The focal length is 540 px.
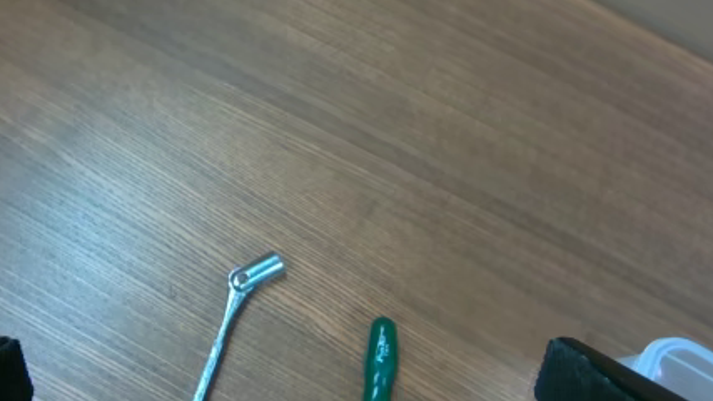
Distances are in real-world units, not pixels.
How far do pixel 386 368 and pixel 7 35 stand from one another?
35.1cm

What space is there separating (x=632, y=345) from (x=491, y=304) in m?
0.098

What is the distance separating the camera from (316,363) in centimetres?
33.6

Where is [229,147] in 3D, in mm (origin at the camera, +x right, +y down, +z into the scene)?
(-89, -37, 372)

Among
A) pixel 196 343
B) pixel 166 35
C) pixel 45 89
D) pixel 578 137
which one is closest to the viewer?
pixel 196 343

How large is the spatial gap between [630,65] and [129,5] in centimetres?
41.4

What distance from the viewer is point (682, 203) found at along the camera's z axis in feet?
1.445

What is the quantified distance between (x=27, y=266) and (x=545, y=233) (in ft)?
1.140

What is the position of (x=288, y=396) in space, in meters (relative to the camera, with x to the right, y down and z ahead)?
(-0.041, 0.117, 0.326)

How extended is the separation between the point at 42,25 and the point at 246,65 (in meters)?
0.155

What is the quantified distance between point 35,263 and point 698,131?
50.7 cm

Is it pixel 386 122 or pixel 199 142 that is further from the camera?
pixel 386 122

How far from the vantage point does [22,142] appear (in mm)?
338

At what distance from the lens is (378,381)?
0.334 m

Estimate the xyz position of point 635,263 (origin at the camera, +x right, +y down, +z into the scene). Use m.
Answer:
(0.196, 0.044, 0.413)

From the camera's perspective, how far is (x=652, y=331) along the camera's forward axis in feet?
1.302

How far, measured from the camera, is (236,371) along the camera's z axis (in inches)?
12.73

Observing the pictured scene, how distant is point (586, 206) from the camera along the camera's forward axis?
421 millimetres

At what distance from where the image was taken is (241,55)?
0.400m

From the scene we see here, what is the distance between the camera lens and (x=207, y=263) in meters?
0.341

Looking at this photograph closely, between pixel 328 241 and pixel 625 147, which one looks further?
pixel 625 147

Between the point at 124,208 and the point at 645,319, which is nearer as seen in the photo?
the point at 124,208

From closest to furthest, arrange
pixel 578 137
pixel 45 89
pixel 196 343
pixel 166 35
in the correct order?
pixel 196 343 → pixel 45 89 → pixel 166 35 → pixel 578 137
